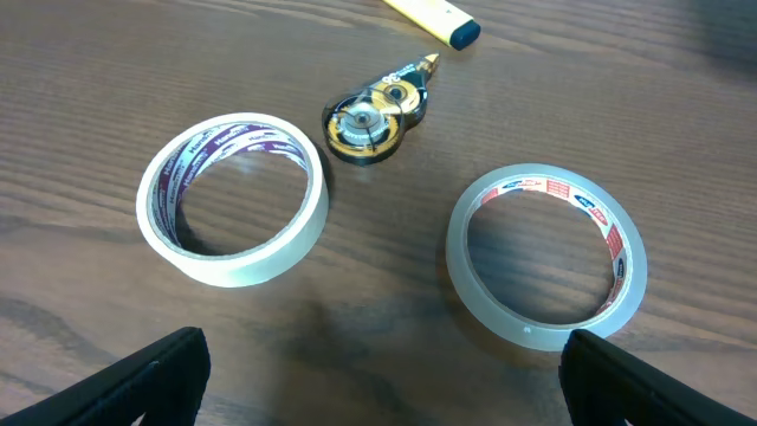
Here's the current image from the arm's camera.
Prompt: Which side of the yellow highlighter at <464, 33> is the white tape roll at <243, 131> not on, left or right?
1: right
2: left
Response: 1

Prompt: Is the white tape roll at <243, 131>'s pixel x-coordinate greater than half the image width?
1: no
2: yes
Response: 1

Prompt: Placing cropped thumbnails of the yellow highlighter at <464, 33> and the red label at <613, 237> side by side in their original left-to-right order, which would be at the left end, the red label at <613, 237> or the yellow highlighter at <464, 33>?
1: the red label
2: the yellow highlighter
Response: 2

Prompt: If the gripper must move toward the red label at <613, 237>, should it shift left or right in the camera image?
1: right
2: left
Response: 1

